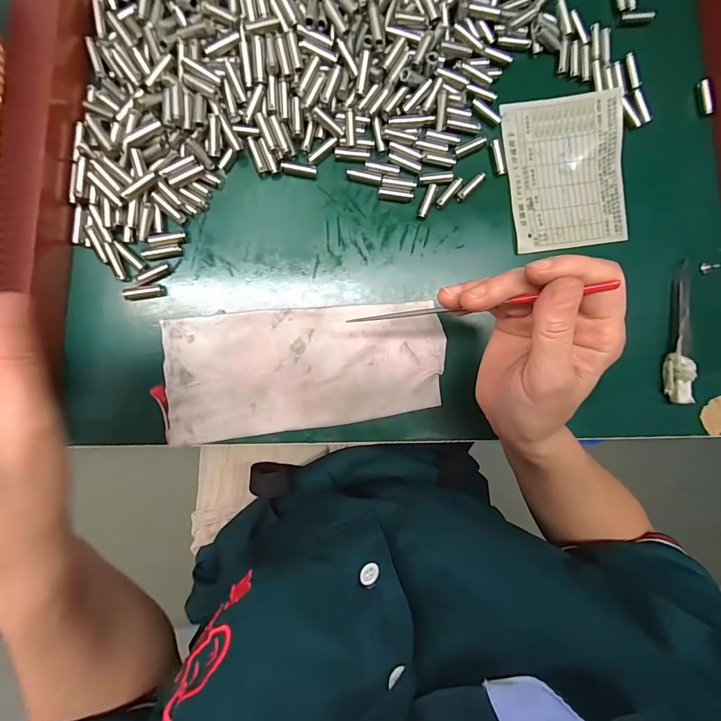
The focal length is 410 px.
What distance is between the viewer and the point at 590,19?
0.295 m

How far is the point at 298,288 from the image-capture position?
294mm

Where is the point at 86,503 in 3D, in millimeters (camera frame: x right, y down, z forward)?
(-271, 141, 404)

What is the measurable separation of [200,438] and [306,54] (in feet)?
0.887

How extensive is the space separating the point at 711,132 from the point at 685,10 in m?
0.092

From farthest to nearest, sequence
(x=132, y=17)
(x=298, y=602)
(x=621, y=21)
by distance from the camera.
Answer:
(x=621, y=21) > (x=132, y=17) > (x=298, y=602)

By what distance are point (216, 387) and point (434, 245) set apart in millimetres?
189

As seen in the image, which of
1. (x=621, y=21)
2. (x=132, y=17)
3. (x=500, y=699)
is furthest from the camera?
(x=621, y=21)

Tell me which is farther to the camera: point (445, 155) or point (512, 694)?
point (445, 155)

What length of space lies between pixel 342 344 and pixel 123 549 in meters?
0.338

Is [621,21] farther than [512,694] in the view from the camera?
Yes

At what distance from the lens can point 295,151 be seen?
0.285m

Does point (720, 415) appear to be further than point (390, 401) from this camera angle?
Yes

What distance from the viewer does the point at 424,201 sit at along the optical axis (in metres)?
0.294

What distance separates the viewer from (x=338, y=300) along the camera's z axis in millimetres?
296

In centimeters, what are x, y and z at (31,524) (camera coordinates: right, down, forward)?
(-12.9, 6.4, 15.9)

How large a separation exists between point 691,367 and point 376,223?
0.847 ft

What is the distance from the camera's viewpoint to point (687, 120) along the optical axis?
1.049 feet

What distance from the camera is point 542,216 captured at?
0.305m

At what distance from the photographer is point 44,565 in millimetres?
171

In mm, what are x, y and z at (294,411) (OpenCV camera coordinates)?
(-47, 37, 292)

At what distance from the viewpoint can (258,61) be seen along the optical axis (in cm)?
26.6

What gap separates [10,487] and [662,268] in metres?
0.426
